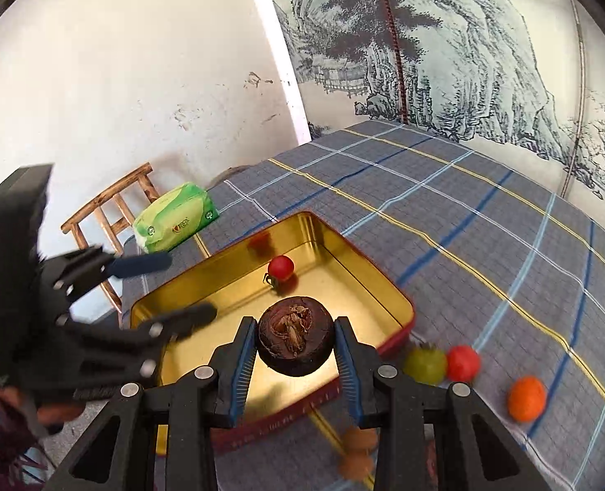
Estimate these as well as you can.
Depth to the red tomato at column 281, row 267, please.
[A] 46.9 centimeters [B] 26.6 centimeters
[B] 26.6 centimeters

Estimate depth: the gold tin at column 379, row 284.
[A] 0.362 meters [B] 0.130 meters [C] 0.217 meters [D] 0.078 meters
[C] 0.217 meters

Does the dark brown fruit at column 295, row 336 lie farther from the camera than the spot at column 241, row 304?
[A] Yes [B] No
[B] No

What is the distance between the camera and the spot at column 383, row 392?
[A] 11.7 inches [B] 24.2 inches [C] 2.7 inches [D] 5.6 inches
[C] 2.7 inches

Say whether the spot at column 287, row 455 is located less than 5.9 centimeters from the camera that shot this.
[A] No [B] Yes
[A] No

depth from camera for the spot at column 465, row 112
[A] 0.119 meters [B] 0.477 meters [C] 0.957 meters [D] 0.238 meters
[B] 0.477 meters

